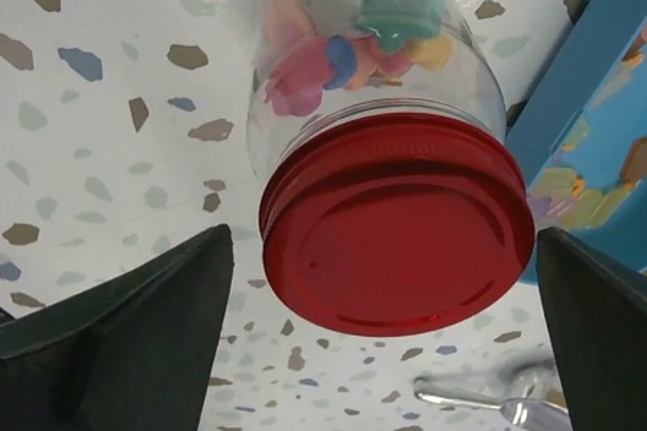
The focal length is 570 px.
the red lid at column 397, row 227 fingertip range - 0.025m
